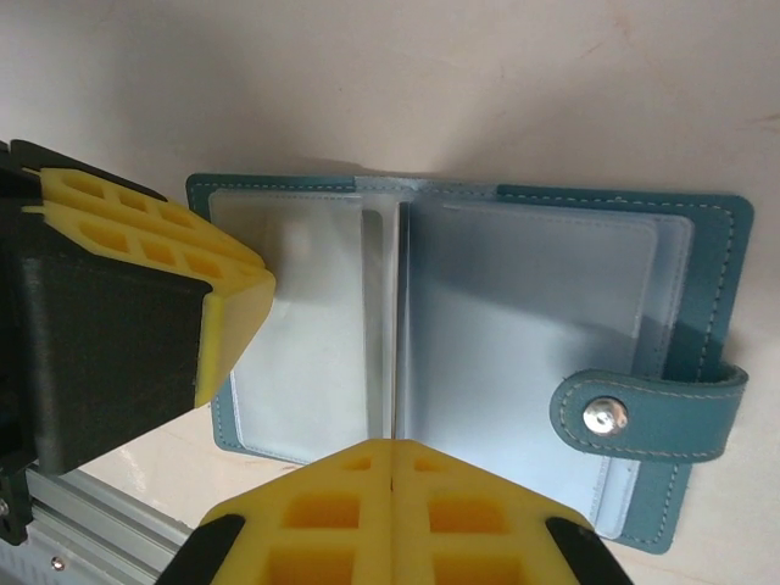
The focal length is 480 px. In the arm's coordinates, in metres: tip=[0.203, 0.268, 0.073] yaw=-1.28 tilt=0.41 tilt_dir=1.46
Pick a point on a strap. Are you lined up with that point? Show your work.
Strap: at (678, 421)
Where the gripper would land: (464, 351)
Offset right in the picture ≈ 0.056 m
Offset up in the picture ≈ -0.004 m
Picture right, in the arm's axes = (cos(yaw), sin(yaw)) = (cos(-1.28), sin(-1.28)) = (0.287, -0.958)
Picture up, in the arm's axes = (-sin(yaw), cos(yaw)) = (0.958, 0.287)
Move = offset right · picture right + offset up · picture up = 0.056 · (0.287, -0.958) + (-0.004) · (0.958, 0.287) = (0.012, -0.055) m
Goal = tip + move = (0.203, 0.268) + (0.012, -0.055) = (0.215, 0.213) m
Distance to move = √(0.012² + (-0.055)²) = 0.056 m
Lined up (within 0.02 m)? 0.056 ≥ 0.02, so no
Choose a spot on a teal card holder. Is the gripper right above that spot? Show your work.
Teal card holder: at (675, 246)
Where the gripper would land: (464, 351)
Offset right in the picture ≈ 0.051 m
Offset up in the picture ≈ 0.036 m
Picture right, in the arm's axes = (cos(yaw), sin(yaw)) = (cos(-1.28), sin(-1.28)) = (0.287, -0.958)
Picture up, in the arm's axes = (-sin(yaw), cos(yaw)) = (0.958, 0.287)
Move = offset right · picture right + offset up · picture up = 0.051 · (0.287, -0.958) + 0.036 · (0.958, 0.287) = (0.049, -0.039) m
Goal = tip + move = (0.203, 0.268) + (0.049, -0.039) = (0.252, 0.229) m
Distance to move = √(0.049² + (-0.039)²) = 0.063 m
Lined up (within 0.02 m)? 0.063 ≥ 0.02, so no
